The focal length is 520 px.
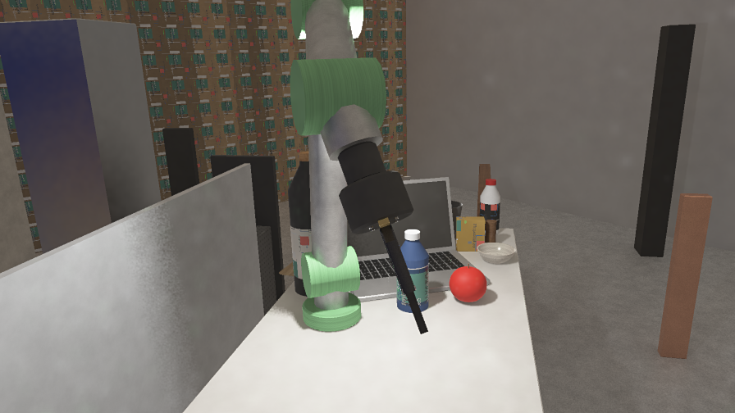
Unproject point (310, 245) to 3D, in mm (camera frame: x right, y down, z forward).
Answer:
(-121, 83, 1095)

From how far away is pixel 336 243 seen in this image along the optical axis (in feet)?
3.107

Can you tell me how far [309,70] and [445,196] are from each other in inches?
32.53

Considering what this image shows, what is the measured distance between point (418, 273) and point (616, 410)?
1.439m

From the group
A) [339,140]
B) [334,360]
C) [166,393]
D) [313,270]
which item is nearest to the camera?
[339,140]

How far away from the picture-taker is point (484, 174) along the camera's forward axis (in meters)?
2.734

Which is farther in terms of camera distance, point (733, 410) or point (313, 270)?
point (733, 410)

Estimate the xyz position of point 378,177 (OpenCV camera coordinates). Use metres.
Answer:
(0.012, -0.032, 0.567)

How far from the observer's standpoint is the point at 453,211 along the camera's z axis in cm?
140.6

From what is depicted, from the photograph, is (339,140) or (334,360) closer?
(339,140)

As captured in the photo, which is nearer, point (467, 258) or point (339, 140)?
point (339, 140)

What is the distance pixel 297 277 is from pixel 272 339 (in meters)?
0.196

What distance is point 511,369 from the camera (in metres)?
0.848

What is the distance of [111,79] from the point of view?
2.173m

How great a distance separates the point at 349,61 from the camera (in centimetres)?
59.9

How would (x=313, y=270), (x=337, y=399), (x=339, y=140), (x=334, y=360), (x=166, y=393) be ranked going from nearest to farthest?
(x=339, y=140)
(x=337, y=399)
(x=334, y=360)
(x=313, y=270)
(x=166, y=393)

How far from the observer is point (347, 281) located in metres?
0.974

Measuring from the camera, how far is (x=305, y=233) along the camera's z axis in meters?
1.088

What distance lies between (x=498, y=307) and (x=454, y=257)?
25.1 centimetres

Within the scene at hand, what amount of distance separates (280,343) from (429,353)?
0.886 ft

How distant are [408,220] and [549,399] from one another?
3.957 feet

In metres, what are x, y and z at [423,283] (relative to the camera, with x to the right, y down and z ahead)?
(0.112, 0.153, 1.032)

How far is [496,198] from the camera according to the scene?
4.749 feet
